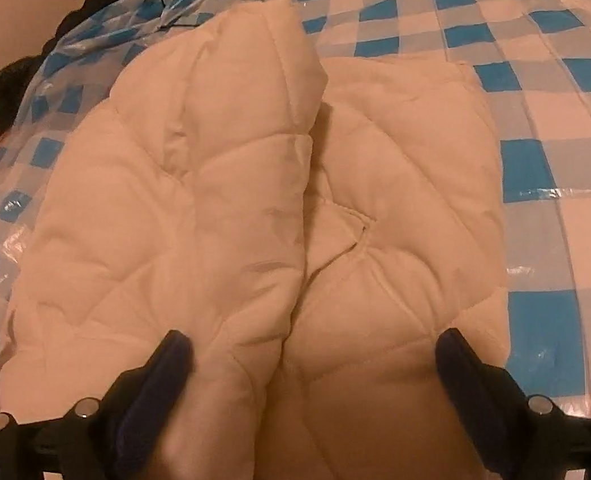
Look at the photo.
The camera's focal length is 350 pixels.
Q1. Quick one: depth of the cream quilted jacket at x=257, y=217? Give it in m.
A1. 0.118m.

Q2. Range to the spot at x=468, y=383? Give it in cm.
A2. 8.0cm.

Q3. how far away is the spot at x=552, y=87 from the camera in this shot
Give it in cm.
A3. 20.7cm.

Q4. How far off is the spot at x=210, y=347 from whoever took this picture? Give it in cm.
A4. 10.8cm.

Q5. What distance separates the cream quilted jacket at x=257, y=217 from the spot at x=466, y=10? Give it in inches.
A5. 16.5in.

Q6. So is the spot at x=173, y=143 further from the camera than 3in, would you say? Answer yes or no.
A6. Yes.

